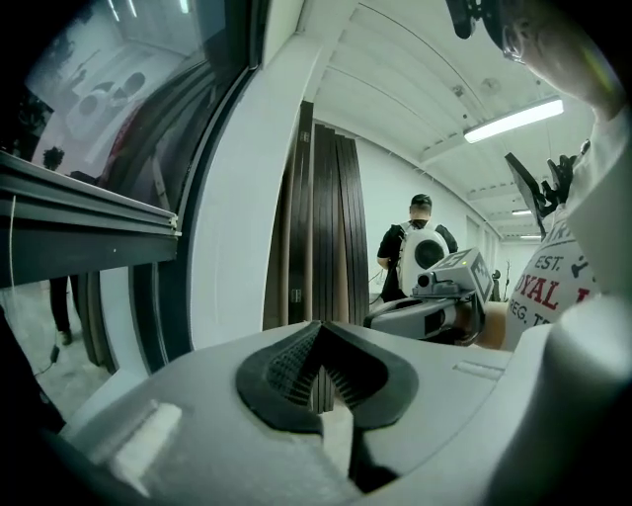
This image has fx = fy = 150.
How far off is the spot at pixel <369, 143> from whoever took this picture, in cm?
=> ~184.6 cm
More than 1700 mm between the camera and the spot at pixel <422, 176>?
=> yep
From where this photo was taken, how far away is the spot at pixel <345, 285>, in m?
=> ~0.707 m
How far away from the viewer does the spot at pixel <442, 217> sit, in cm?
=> ~231.0 cm
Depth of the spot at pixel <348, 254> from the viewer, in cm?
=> ~70.9 cm
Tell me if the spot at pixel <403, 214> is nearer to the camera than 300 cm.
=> yep
